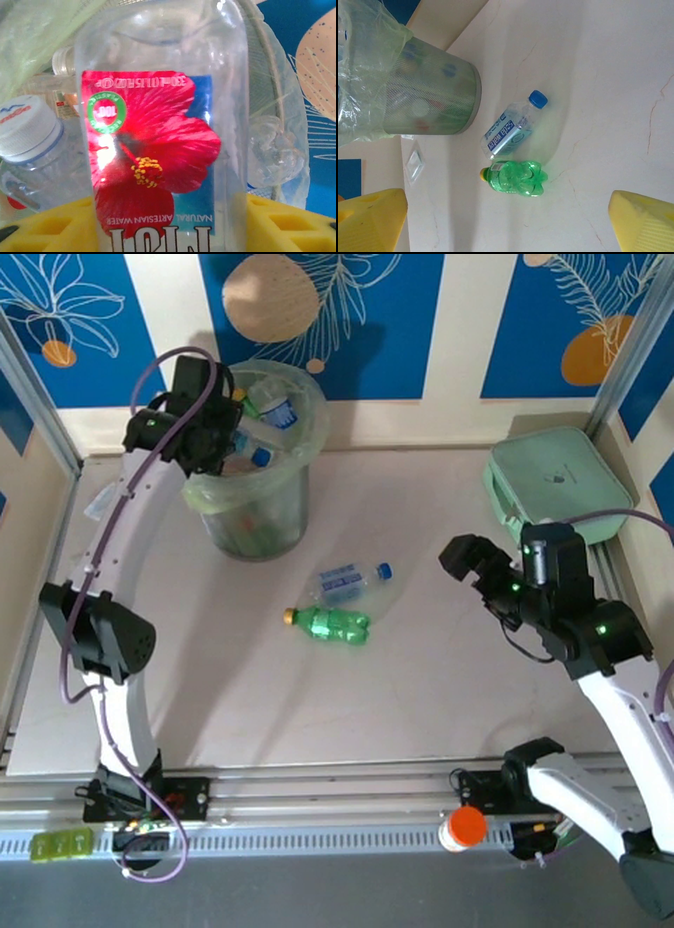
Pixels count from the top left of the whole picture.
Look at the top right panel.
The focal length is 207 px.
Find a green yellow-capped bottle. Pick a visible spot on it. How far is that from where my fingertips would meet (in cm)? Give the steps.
Where the fingertips would meet: at (508, 199), depth ≈ 9.4 cm
Green yellow-capped bottle: at (516, 178), depth ≈ 35.0 cm
Ahead = object depth - fingertip depth = 35.0 - 9.4 = 25.6 cm
Right of the fingertips ≈ 1.9 cm
Down from the fingertips ≈ 5.6 cm
Distance = √(ahead² + right² + down²) = √(25.6² + 1.9² + 5.6²) = 26.3 cm
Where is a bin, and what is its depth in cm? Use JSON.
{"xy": [432, 99], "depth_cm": 43.0}
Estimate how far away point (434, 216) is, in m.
0.627
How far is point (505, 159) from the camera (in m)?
0.446
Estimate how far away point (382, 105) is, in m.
0.360
